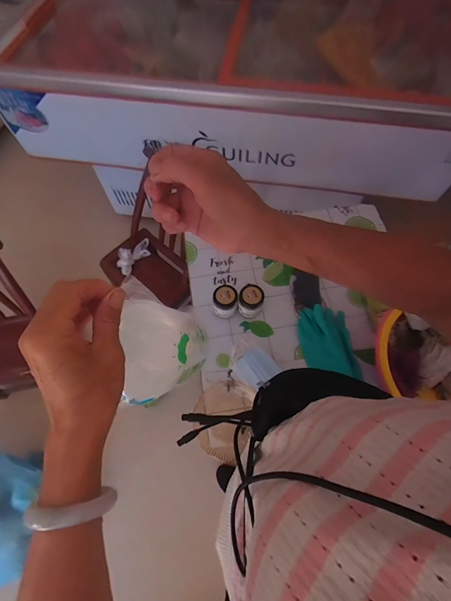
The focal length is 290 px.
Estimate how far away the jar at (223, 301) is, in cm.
80.0
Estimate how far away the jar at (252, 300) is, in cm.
79.7
